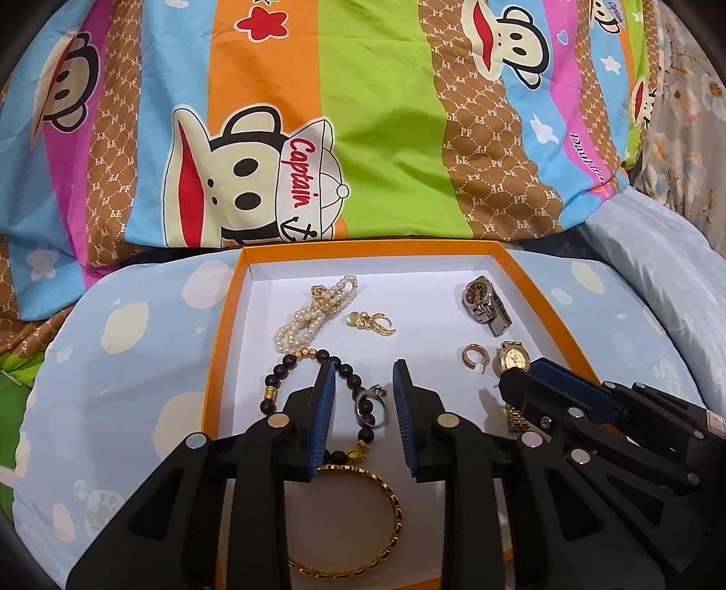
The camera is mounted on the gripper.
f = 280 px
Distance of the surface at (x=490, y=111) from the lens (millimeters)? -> approx. 293 millimeters
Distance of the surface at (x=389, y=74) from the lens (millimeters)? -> approx. 260 millimeters
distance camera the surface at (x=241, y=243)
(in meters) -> approx. 0.268 meters
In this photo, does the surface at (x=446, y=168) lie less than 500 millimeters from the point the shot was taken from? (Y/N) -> Y
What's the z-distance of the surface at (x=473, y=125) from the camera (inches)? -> approx. 11.4 inches
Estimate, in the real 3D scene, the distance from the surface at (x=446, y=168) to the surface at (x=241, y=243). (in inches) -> approx. 10.0 inches
